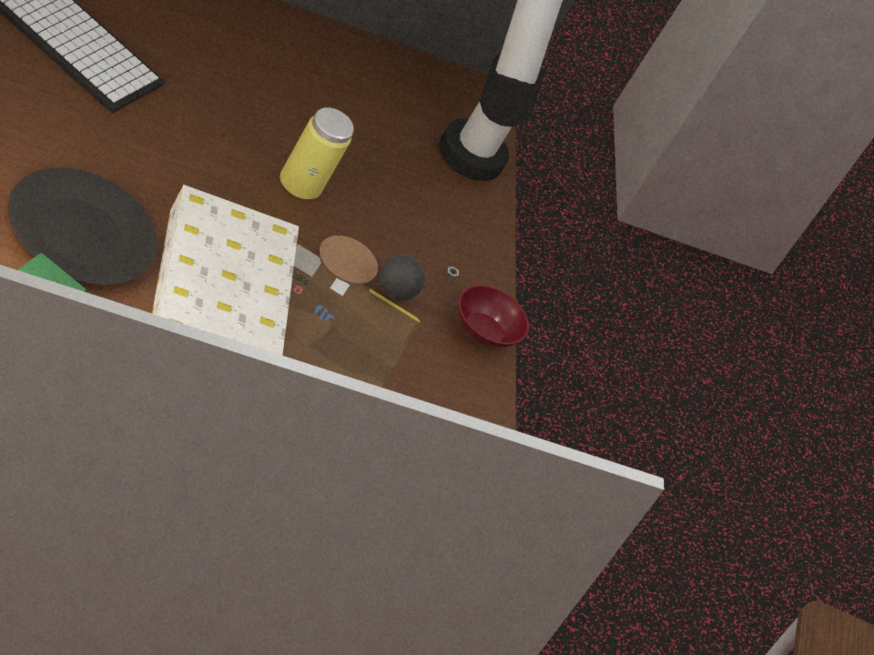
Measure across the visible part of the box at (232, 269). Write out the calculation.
Real size ≈ 19.9 cm
Endpoints: (164, 248), (290, 288)
Apparent size = √((290 − 164)² + (288 − 248)²) = 132 px
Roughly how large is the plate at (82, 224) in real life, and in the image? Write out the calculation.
Real size ≈ 23.4 cm
Endpoints: (15, 185), (151, 264)
Apparent size = √((151 − 15)² + (264 − 185)²) = 157 px
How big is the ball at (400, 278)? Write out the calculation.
Real size ≈ 7.1 cm
Endpoints: (385, 294), (417, 262)
Apparent size = √((417 − 385)² + (294 − 262)²) = 45 px
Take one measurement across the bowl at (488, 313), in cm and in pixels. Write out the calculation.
Real size ≈ 11.8 cm
Endpoints: (465, 290), (518, 342)
Apparent size = √((518 − 465)² + (342 − 290)²) = 74 px
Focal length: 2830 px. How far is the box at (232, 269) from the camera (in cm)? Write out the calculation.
Depth = focal length × real size ÷ apparent size = 2830 × 19.9 ÷ 132 = 426.6 cm
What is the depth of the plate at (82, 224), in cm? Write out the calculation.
Depth = focal length × real size ÷ apparent size = 2830 × 23.4 ÷ 157 = 421.8 cm
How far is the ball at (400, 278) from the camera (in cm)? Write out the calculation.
Depth = focal length × real size ÷ apparent size = 2830 × 7.1 ÷ 45 = 446.5 cm
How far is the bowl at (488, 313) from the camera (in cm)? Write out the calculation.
Depth = focal length × real size ÷ apparent size = 2830 × 11.8 ÷ 74 = 451.3 cm
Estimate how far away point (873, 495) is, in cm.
575.3
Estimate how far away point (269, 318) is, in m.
4.192
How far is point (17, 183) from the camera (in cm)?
421.7
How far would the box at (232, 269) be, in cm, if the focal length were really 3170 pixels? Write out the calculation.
Depth = focal length × real size ÷ apparent size = 3170 × 19.9 ÷ 132 = 477.9 cm
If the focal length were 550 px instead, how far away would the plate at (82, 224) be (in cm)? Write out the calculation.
Depth = focal length × real size ÷ apparent size = 550 × 23.4 ÷ 157 = 82.0 cm
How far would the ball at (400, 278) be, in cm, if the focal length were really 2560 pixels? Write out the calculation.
Depth = focal length × real size ÷ apparent size = 2560 × 7.1 ÷ 45 = 403.9 cm
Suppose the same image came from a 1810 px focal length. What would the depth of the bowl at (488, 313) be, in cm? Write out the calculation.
Depth = focal length × real size ÷ apparent size = 1810 × 11.8 ÷ 74 = 288.6 cm
